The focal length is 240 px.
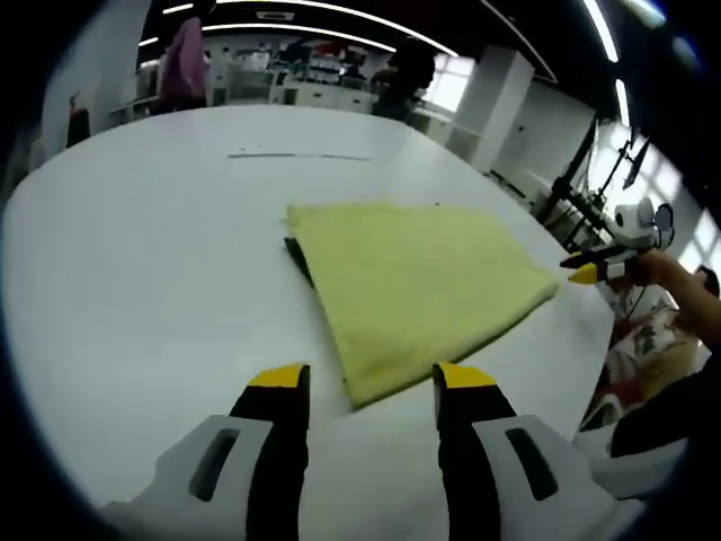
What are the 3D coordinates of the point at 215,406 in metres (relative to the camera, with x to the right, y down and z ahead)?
(-0.098, 0.089, 0.108)

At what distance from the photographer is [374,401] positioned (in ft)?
0.473

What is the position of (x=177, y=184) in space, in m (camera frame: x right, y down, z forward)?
(-0.281, -0.118, 0.249)

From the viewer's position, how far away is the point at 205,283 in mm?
168

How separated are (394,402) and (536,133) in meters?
5.189

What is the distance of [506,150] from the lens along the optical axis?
3.938 m

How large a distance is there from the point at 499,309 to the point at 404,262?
12.0 centimetres

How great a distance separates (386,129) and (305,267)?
759mm

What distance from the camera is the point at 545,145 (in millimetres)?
3191

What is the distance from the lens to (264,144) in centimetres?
40.0

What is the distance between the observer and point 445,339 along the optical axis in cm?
18.7

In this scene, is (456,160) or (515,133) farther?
(515,133)

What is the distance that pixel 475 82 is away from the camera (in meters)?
3.108

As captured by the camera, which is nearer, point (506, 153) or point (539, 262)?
point (539, 262)

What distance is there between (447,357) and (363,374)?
0.239 ft

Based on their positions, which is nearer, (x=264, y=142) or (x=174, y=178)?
(x=174, y=178)

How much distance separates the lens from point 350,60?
372.8 centimetres
